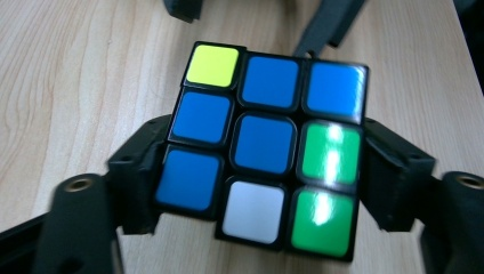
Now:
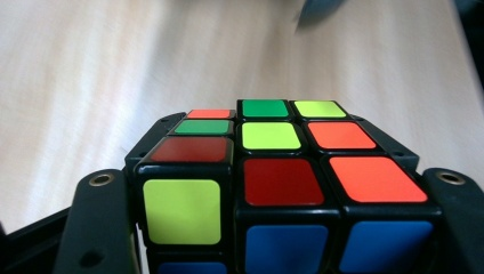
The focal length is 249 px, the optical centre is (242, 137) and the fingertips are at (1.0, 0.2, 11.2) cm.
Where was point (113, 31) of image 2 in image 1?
[112, 46]
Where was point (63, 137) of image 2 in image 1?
[63, 156]
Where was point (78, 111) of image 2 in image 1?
[78, 128]
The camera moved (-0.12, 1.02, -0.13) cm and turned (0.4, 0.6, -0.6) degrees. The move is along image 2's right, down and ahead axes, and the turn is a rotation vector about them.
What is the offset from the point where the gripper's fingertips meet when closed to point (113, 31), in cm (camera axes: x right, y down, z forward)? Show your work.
Same point in image 1: (112, 46)
Lens distortion: small
Corrected for the turn = (112, 46) rotated by (-0.4, -0.6, 0.6) degrees = (110, 46)
Disparity in y = 46 - 31 = 15 px
Pixels from centre = 46 - 137 = -91 px
Depth = (focal length * move down - pixels from centre * move ahead) / disparity = (249 * 1.02 - (-91) * (-0.13)) / 15 = (253.98 - 11.83) / 15 = 242.15 / 15 = 16.1 cm
Right of the camera = (x - centre x) * depth / focal length = (113 - 242) * 16.1 / 249 = -8.3 cm
Down from the camera = (y - centre y) * depth / focal length = (31 - 137) * 16.1 / 249 = -6.9 cm
From the fingertips = (right, down, depth) - fingertips = (-8.3, -6.9, 16.1) - (1.0, 0.2, 11.2) = (-9.3, -7.1, 4.9) cm
Between the fingers? no
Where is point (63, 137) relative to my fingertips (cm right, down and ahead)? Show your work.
Same point in image 1: (63, 156)
Lens distortion: small
Corrected for the turn = (63, 156) rotated by (-0.4, -0.6, 0.6) degrees = (59, 156)
Disparity in y = 156 - 137 = 19 px
Pixels from centre = 156 - 137 = 19 px
Depth = (focal length * move down - pixels from centre * move ahead) / disparity = (249 * 1.02 - 19 * (-0.13)) / 19 = (253.98 - (-2.47)) / 19 = 256.45 / 19 = 13.5 cm
Right of the camera = (x - centre x) * depth / focal length = (63 - 242) * 13.5 / 249 = -9.7 cm
Down from the camera = (y - centre y) * depth / focal length = (137 - 137) * 13.5 / 249 = 0.0 cm
From the fingertips = (right, down, depth) - fingertips = (-9.7, 0.0, 13.5) - (1.0, 0.2, 11.2) = (-10.7, -0.2, 2.3) cm
Between the fingers? no
